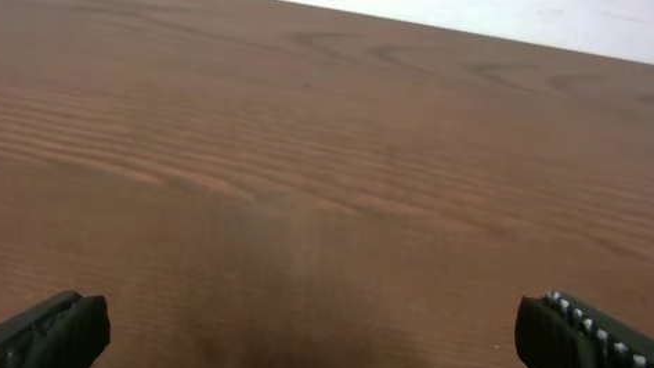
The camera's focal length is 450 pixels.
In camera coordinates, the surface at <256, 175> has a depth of 32.1 cm.
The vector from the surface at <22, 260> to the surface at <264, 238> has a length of 13.3 cm.
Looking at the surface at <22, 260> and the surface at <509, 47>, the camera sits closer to the surface at <22, 260>.
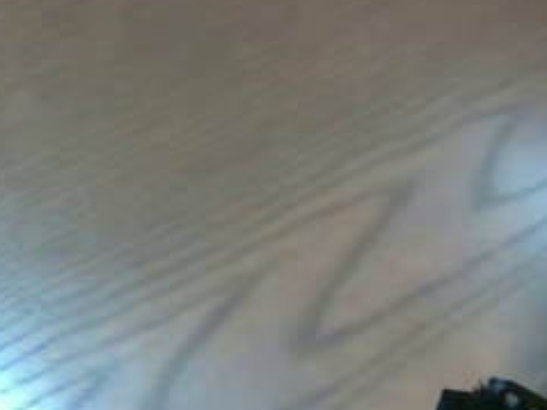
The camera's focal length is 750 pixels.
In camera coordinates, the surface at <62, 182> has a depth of 30.9 cm.
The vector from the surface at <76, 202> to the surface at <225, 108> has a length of 8.6 cm.
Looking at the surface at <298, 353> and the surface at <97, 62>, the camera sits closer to the surface at <97, 62>.
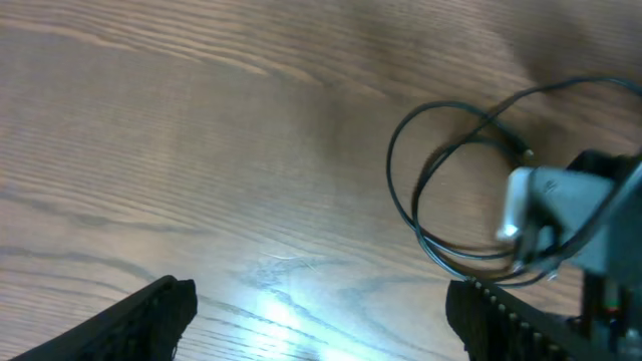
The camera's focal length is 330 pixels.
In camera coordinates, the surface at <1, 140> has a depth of 36.1 cm.
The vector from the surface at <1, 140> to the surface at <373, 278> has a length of 43.8 cm.
